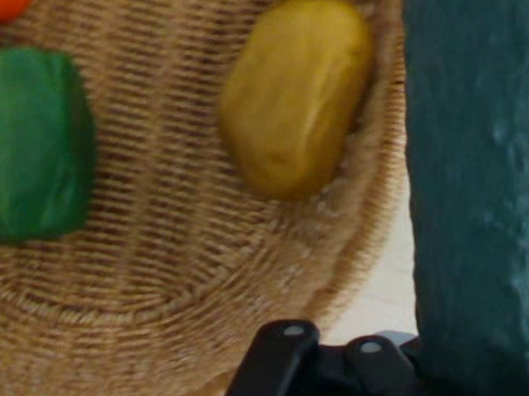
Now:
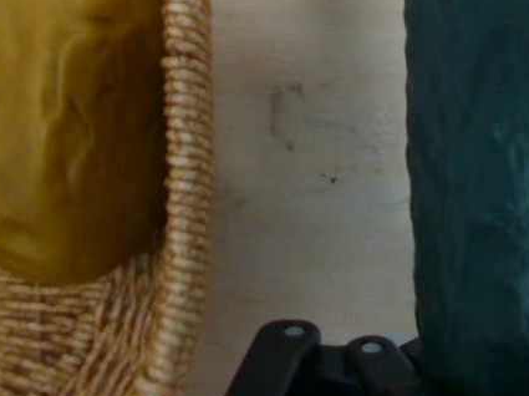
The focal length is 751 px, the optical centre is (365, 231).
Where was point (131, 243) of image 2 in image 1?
[325, 183]
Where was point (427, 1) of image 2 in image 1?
moved
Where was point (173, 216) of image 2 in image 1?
[393, 170]
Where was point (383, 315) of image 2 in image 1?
hidden
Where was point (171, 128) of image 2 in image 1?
[399, 124]
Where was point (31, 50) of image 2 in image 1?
[316, 63]
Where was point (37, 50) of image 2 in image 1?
[320, 64]
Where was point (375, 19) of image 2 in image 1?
hidden
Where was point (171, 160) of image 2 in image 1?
[396, 141]
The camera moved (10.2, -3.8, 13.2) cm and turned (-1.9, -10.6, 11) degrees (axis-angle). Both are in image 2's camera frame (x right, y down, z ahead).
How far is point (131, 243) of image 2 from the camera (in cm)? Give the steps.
Same point in image 1: (325, 183)
Lens distortion: small
Corrected for the turn = (325, 183) rotated by (1.9, 10.6, -11) degrees = (453, 153)
Parallax in x = 453 - 131 = 322 px
Pixels from centre = 453 - 365 = 88 px
Depth = (focal length × move right - pixels from centre × move ahead) / parallax = (751 × 10.2 - 88 × 13.2) / 322 = (7660.2 - 1161.6) / 322 = 6498.6 / 322 = 20.2 cm
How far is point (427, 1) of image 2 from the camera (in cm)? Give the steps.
Same point in image 1: it moved, so can't triangulate
Depth by eye ≈ 14.2 cm
